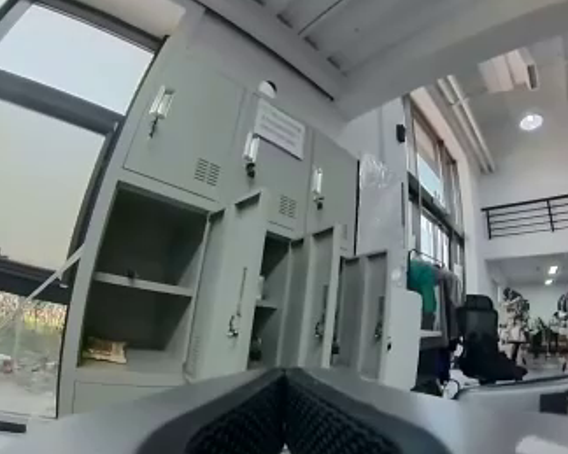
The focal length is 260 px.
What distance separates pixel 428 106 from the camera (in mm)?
4269

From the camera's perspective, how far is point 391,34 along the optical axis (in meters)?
1.522

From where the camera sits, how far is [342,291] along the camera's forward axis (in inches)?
39.48

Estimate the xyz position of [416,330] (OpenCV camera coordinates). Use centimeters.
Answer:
(68.6, 53.2, 122.3)

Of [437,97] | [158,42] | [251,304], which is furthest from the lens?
[437,97]

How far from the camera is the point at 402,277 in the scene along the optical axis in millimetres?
2244

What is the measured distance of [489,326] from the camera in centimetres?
225.0

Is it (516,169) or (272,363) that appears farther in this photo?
(516,169)

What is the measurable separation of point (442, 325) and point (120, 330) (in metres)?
2.497

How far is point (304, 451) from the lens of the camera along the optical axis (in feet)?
0.270

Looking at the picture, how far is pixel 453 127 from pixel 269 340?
5843 millimetres

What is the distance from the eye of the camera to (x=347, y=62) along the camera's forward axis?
1818mm

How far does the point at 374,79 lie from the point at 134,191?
1775 millimetres

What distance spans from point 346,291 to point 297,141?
598mm

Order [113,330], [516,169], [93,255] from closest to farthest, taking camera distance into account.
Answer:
[93,255], [113,330], [516,169]

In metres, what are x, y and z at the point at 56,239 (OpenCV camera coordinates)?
(-1.053, 0.046, 1.009)

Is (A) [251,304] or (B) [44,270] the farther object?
(B) [44,270]

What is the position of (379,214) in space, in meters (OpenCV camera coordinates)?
(0.476, -0.064, 1.275)

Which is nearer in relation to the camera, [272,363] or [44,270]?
[272,363]

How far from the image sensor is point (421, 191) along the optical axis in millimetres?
3606

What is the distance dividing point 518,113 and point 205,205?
6.728m

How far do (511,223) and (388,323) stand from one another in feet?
21.721

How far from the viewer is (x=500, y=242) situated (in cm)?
517.2
